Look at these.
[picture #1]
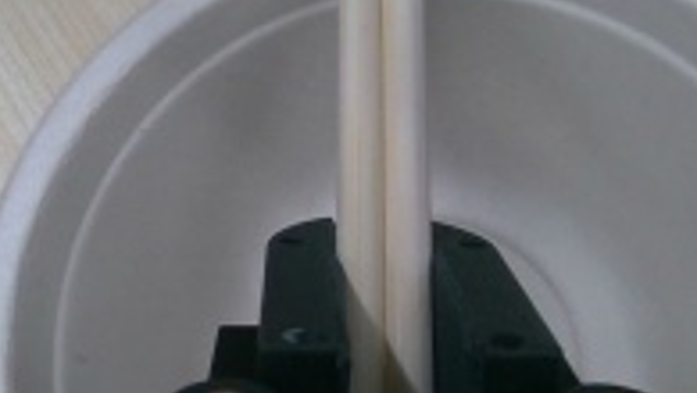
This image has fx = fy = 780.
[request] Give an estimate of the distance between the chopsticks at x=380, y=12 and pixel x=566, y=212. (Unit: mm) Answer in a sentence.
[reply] The segment joining the chopsticks at x=380, y=12 and pixel x=566, y=212 has a length of 66 mm.
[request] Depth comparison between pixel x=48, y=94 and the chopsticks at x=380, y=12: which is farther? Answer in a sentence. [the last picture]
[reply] Looking at pixel x=48, y=94 and the chopsticks at x=380, y=12, the one further back is pixel x=48, y=94.
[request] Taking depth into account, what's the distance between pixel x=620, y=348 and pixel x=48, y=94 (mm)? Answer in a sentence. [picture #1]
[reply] As the crow flies, pixel x=620, y=348 to pixel x=48, y=94 is 125 mm.
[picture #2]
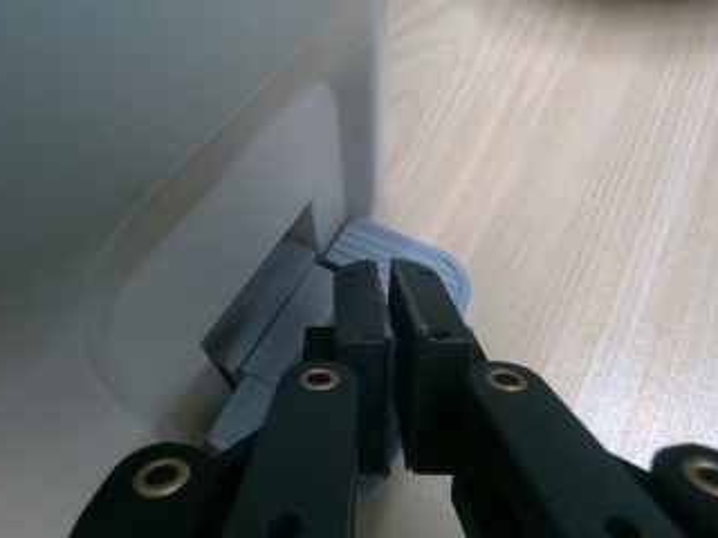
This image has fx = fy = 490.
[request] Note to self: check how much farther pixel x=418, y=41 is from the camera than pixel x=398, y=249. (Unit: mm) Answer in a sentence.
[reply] The depth offset of pixel x=418, y=41 relative to pixel x=398, y=249 is 86 mm.
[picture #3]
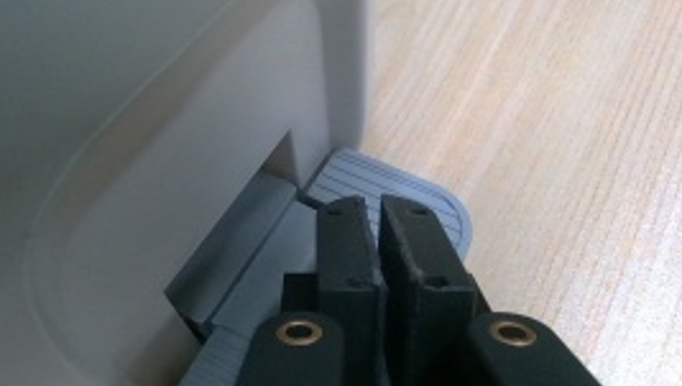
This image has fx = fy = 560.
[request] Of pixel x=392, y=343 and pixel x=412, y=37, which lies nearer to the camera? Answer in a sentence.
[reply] Comparing pixel x=392, y=343 and pixel x=412, y=37, the smaller distance from the camera belongs to pixel x=392, y=343.
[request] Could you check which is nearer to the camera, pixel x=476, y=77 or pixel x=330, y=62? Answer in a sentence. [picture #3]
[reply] Between pixel x=476, y=77 and pixel x=330, y=62, the one closer to the camera is pixel x=330, y=62.
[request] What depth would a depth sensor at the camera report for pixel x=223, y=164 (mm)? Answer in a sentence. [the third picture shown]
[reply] The distance from the camera to pixel x=223, y=164 is 87 mm.
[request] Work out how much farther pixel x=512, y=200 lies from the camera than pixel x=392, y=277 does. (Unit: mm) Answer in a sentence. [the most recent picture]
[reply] The depth gap between pixel x=392, y=277 and the farther pixel x=512, y=200 is 52 mm.
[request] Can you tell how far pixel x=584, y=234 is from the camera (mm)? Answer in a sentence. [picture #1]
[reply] Pixel x=584, y=234 lies at roughly 150 mm from the camera.
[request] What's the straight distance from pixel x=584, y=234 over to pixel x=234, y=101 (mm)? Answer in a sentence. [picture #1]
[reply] In the real scene, pixel x=584, y=234 and pixel x=234, y=101 are separated by 70 mm, point to point.
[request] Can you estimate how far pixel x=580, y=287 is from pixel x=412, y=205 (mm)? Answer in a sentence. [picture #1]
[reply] Taking depth into account, pixel x=412, y=205 and pixel x=580, y=287 are 66 mm apart.
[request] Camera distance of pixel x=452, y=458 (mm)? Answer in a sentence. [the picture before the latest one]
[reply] The depth of pixel x=452, y=458 is 76 mm.
